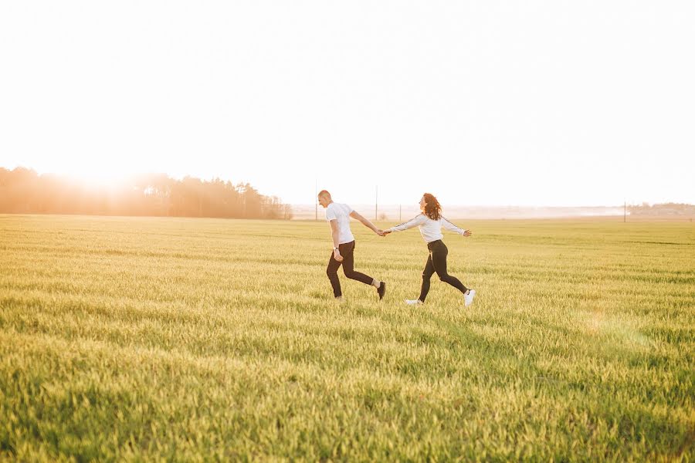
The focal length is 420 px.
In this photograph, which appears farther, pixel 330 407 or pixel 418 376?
pixel 418 376

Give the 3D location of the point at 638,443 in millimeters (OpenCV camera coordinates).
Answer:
(2284, 1665, 3293)

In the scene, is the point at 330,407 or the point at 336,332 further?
the point at 336,332

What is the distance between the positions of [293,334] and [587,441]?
3.66 meters

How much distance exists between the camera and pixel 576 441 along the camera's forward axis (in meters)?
3.25

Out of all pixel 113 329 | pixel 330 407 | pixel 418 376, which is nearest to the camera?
pixel 330 407

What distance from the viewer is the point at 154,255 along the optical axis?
57.3ft

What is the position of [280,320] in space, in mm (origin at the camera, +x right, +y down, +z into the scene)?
(-1056, 1410, 6625)

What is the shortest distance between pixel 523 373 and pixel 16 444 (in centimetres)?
465

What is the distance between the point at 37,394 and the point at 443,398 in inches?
148

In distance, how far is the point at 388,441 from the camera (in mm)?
3203

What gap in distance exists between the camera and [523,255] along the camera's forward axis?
2188 centimetres

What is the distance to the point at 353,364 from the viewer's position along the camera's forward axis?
189 inches

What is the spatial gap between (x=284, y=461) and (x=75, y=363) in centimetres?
307

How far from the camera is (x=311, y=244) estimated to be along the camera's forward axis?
26.6m

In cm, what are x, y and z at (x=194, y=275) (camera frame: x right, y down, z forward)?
(-423, 123, 1163)

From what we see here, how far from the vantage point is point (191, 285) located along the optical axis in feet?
33.0

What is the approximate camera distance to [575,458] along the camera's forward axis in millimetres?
3086

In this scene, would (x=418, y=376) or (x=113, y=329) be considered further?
(x=113, y=329)

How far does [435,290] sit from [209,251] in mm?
13022

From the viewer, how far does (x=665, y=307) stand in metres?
8.62

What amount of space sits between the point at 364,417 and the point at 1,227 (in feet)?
127

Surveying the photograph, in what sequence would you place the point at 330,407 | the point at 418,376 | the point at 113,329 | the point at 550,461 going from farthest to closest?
1. the point at 113,329
2. the point at 418,376
3. the point at 330,407
4. the point at 550,461
